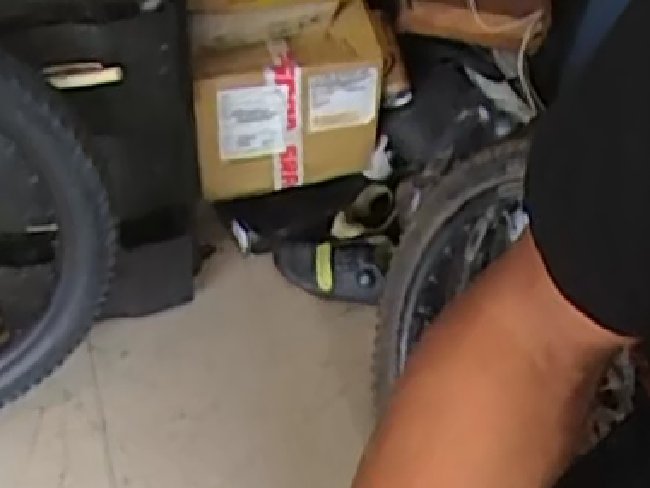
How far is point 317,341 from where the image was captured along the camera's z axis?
1606 millimetres

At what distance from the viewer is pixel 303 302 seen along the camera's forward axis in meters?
1.629

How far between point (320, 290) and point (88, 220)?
1.461 feet

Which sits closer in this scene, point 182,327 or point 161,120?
point 161,120

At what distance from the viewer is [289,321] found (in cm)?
162.5

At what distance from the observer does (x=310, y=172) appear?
1551 mm

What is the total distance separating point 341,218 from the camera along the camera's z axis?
1656mm

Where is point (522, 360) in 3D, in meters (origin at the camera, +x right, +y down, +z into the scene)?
(0.084, 0.050, 0.428)

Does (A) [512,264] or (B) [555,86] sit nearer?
(A) [512,264]

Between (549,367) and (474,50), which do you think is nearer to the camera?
(549,367)

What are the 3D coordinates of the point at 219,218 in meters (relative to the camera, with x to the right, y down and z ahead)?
(-0.179, -0.044, 1.689)

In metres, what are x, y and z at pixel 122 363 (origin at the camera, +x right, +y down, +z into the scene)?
(-0.315, 0.186, 1.551)

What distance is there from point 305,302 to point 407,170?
273 mm

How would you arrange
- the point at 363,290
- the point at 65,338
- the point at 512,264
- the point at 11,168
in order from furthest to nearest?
the point at 363,290, the point at 65,338, the point at 11,168, the point at 512,264

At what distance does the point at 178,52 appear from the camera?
1.265 m

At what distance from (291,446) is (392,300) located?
10.65 inches

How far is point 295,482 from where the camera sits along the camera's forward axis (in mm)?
1441

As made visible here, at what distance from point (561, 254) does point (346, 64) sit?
3.586 feet

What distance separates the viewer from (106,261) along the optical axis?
1.263m

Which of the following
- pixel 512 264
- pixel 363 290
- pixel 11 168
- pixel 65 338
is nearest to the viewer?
pixel 512 264

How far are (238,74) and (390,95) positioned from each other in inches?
9.51

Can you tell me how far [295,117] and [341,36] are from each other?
134mm

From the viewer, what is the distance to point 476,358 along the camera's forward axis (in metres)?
0.428
